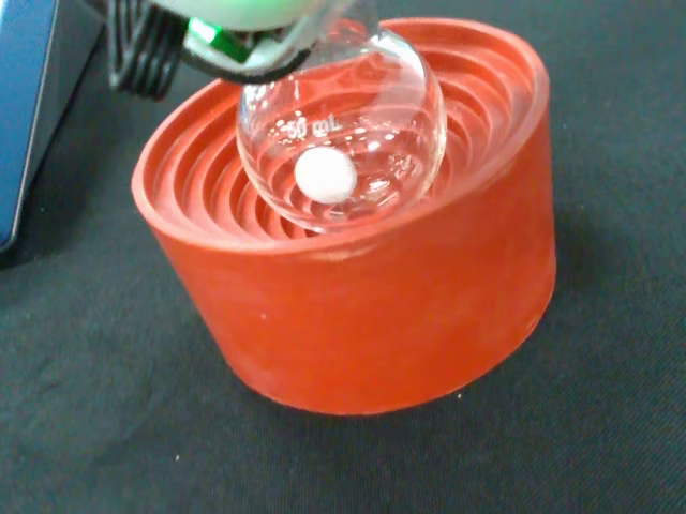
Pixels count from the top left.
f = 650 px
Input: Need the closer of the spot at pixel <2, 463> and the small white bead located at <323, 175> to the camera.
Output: Closer: the small white bead located at <323, 175>
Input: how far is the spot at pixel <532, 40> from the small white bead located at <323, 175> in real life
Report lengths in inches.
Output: Just about 6.6 inches.
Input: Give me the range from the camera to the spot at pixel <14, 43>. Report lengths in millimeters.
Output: Its depth is about 264 millimeters.
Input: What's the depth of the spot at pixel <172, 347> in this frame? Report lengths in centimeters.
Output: The spot at pixel <172, 347> sits about 18.0 centimeters away.
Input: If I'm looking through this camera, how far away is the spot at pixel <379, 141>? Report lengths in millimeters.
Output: 139 millimeters from the camera.
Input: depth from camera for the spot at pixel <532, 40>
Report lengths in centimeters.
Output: Approximately 26.6 centimeters.
